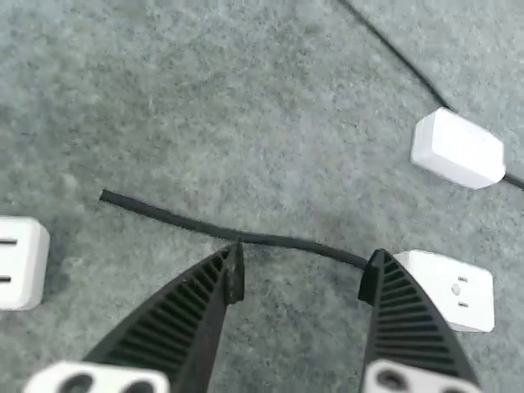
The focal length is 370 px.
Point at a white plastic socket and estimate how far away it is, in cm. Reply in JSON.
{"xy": [24, 239], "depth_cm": 12.4}
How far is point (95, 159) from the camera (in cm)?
15.7
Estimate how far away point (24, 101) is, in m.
0.15
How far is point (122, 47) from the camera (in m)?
0.18
